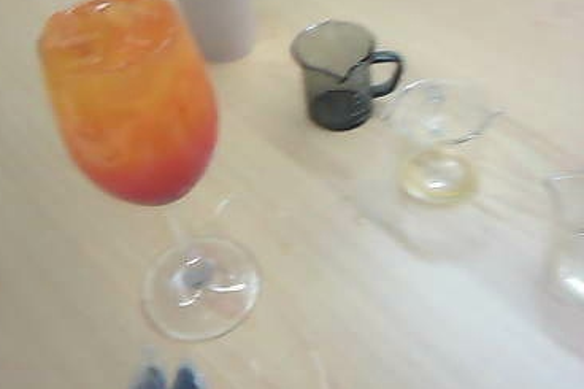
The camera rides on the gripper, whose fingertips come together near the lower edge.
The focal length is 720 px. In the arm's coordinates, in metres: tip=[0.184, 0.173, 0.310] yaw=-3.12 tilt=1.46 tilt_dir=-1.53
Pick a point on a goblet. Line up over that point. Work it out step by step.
Goblet: pixel (134, 103)
Going straight down, the gripper lands: below the image
Offset right in the image ≈ -0.053 m
Offset up in the image ≈ 0.188 m
Image right, in the arm's axes = (cos(yaw), sin(yaw)) = (cos(-3.12), sin(-3.12)) = (-1.000, -0.022)
Image up, in the arm's axes = (-sin(yaw), cos(yaw)) = (0.022, -1.000)
Move = offset right × image right + offset up × image up = -0.053 × (-1.000, -0.022) + 0.188 × (0.022, -1.000) = (0.057, -0.187) m
Goal = tip + move = (0.184, 0.173) + (0.057, -0.187) = (0.241, -0.014) m
Distance to move = √(0.057² + (-0.187)²) = 0.195 m
Lined up before moving (within 0.02 m)? 0.195 ≥ 0.02, so no
